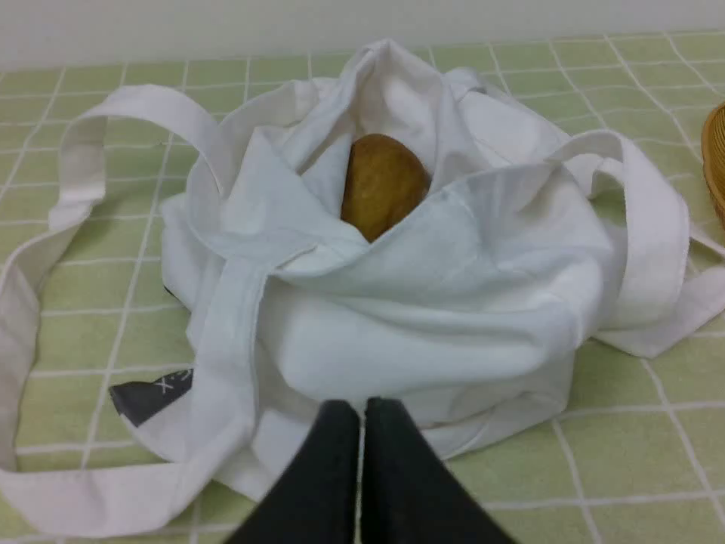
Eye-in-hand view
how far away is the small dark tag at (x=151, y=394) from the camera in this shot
About 26.8 cm.
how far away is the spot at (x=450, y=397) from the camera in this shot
About 24.4 cm.
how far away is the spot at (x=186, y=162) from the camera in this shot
About 42.8 cm.
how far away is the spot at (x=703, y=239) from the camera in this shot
About 34.0 cm.
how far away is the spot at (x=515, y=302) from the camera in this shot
About 23.2 cm.
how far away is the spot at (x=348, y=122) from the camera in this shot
About 34.4 cm.
